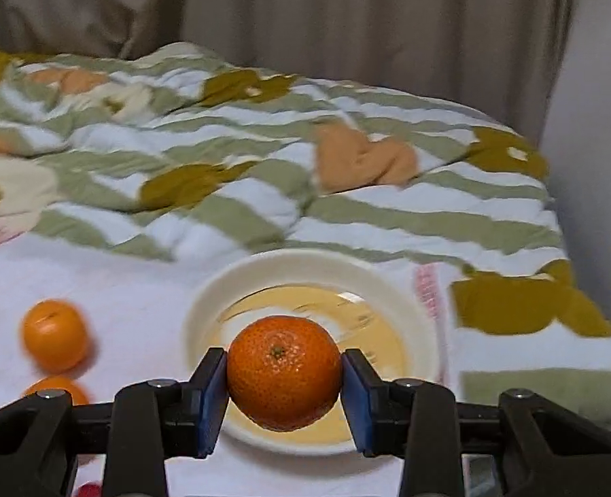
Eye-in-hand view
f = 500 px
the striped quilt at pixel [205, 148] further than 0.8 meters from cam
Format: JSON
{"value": true}
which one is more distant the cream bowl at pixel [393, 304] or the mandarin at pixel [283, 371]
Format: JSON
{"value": "cream bowl"}
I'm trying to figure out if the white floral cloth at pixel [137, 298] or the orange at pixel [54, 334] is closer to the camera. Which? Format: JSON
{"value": "orange"}
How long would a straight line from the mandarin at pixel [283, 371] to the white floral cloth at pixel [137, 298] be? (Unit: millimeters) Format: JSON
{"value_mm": 351}
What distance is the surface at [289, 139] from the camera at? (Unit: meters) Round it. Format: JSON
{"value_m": 1.05}
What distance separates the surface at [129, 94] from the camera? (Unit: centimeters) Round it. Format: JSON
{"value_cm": 116}
